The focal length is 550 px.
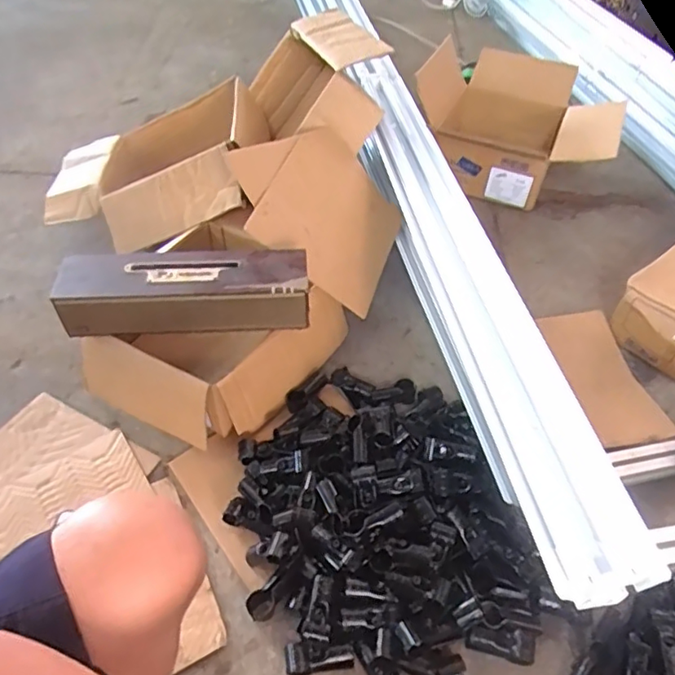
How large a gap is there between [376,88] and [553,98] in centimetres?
54.1

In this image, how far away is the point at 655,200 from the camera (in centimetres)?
141.4

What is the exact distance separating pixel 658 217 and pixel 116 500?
142.2 centimetres

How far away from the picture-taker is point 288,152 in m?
1.062

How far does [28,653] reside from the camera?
1.062 ft

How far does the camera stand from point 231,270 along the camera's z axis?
86.2 centimetres

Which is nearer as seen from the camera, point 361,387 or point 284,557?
point 284,557

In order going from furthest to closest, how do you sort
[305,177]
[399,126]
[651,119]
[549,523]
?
[651,119] > [399,126] > [305,177] > [549,523]

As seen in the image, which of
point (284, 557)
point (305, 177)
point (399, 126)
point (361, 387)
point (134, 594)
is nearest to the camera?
point (134, 594)

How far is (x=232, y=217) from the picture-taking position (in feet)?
3.520

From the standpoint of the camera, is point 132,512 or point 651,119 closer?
point 132,512

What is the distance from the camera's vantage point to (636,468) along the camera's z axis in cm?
85.1

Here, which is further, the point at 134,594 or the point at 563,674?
the point at 563,674

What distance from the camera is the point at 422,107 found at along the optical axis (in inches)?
51.54

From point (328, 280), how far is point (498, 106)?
94.7 centimetres

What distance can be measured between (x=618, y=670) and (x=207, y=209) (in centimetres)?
97.6

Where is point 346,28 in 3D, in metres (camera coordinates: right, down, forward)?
(0.022, -0.726, 1.303)

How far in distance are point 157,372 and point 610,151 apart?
1116 millimetres

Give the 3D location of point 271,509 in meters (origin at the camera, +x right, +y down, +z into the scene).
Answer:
(-0.094, 0.245, 0.791)

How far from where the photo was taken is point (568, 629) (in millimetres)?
720

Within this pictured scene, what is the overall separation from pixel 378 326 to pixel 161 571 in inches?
29.68

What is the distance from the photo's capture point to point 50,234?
127.8cm

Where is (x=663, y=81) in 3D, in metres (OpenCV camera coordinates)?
(0.970, -0.764, 1.650)
